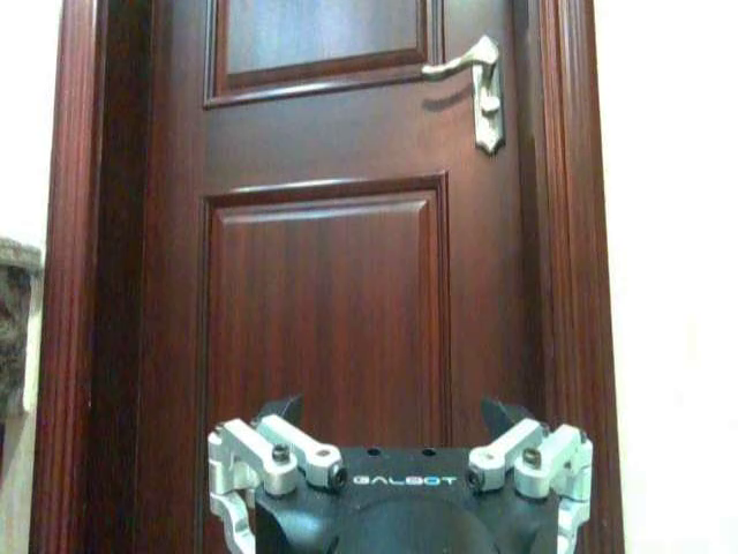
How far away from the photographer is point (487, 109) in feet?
2.021

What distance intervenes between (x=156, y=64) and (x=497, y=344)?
74.4 cm

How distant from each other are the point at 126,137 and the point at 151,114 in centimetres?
7.2

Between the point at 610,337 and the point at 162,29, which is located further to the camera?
the point at 162,29

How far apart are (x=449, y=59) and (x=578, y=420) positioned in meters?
0.472

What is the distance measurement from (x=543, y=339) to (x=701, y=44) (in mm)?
346

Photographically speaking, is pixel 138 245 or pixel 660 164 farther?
pixel 138 245

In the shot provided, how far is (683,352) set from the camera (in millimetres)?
462

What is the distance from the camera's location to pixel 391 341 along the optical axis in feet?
2.091

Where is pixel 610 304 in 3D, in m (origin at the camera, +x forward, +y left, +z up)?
(0.472, -0.299, -0.022)

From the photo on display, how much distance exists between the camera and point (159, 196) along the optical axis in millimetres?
731

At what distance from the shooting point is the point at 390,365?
2.086ft

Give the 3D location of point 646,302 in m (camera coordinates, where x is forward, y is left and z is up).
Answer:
(0.474, -0.346, -0.021)

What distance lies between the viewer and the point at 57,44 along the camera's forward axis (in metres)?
0.693

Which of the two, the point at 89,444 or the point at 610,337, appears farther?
the point at 89,444

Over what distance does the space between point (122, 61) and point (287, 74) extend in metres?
0.289

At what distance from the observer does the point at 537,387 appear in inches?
20.83

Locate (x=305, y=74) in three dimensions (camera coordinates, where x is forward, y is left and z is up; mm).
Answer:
(697, 127, 288)

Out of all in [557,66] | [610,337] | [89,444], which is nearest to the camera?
[610,337]

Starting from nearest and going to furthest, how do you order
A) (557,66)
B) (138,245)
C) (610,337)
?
(610,337)
(557,66)
(138,245)

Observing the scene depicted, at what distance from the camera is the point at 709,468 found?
45.0cm

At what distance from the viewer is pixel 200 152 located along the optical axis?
72.7 centimetres

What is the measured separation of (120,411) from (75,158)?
32.9cm
